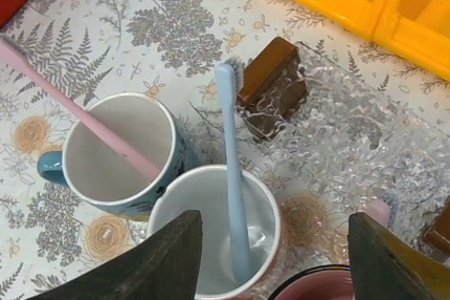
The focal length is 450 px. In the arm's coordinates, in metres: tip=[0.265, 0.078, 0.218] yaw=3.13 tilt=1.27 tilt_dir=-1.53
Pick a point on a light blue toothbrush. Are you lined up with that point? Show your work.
Light blue toothbrush: at (231, 162)
Where the gripper would land if lowered vertically: (310, 269)
Gap right in the picture ≈ -0.045 m
Gap up in the picture ≈ 0.064 m
Picture right, in the arm's axes = (cos(yaw), sin(yaw)) = (cos(3.13), sin(3.13)) = (-1.000, 0.012)
Picture up, in the arm's axes = (-sin(yaw), cos(yaw)) = (-0.012, -1.000)
Move = gap right · picture right + gap up · picture up = -0.045 · (-1.000, 0.012) + 0.064 · (-0.012, -1.000) = (0.044, -0.065) m
New position = tip + move = (0.265, 0.078) + (0.044, -0.065) = (0.309, 0.013) m
Distance to move = √(0.044² + (-0.065)²) = 0.078 m
Lined up (within 0.02 m)? 0.078 ≥ 0.02, so no
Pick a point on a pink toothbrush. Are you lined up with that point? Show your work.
Pink toothbrush: at (105, 132)
Where the gripper would land if lowered vertically: (310, 269)
Gap right in the picture ≈ -0.145 m
Gap up in the picture ≈ 0.103 m
Picture right, in the arm's axes = (cos(yaw), sin(yaw)) = (cos(3.13), sin(3.13)) = (-1.000, 0.012)
Picture up, in the arm's axes = (-sin(yaw), cos(yaw)) = (-0.012, -1.000)
Move = gap right · picture right + gap up · picture up = -0.145 · (-1.000, 0.012) + 0.103 · (-0.012, -1.000) = (0.144, -0.105) m
New position = tip + move = (0.265, 0.078) + (0.144, -0.105) = (0.409, -0.027) m
Distance to move = √(0.144² + (-0.105)²) = 0.178 m
Lined up (within 0.02 m)? 0.178 ≥ 0.02, so no
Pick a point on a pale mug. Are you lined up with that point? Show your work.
Pale mug: at (189, 191)
Where the gripper would land if lowered vertically: (310, 269)
Gap right in the picture ≈ -0.079 m
Gap up in the picture ≈ 0.055 m
Picture right, in the arm's axes = (cos(yaw), sin(yaw)) = (cos(3.13), sin(3.13)) = (-1.000, 0.012)
Picture up, in the arm's axes = (-sin(yaw), cos(yaw)) = (-0.012, -1.000)
Move = gap right · picture right + gap up · picture up = -0.079 · (-1.000, 0.012) + 0.055 · (-0.012, -1.000) = (0.078, -0.056) m
New position = tip + move = (0.265, 0.078) + (0.078, -0.056) = (0.343, 0.022) m
Distance to move = √(0.078² + (-0.056)²) = 0.096 m
Lined up (within 0.02 m)? 0.096 ≥ 0.02, so no
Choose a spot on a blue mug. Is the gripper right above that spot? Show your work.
Blue mug: at (103, 167)
Where the gripper would land if lowered vertically: (310, 269)
Gap right in the picture ≈ -0.153 m
Gap up in the picture ≈ 0.084 m
Picture right, in the arm's axes = (cos(yaw), sin(yaw)) = (cos(3.13), sin(3.13)) = (-1.000, 0.012)
Picture up, in the arm's axes = (-sin(yaw), cos(yaw)) = (-0.012, -1.000)
Move = gap right · picture right + gap up · picture up = -0.153 · (-1.000, 0.012) + 0.084 · (-0.012, -1.000) = (0.152, -0.086) m
New position = tip + move = (0.265, 0.078) + (0.152, -0.086) = (0.417, -0.008) m
Distance to move = √(0.152² + (-0.086)²) = 0.175 m
Lined up (within 0.02 m)? 0.175 ≥ 0.02, so no
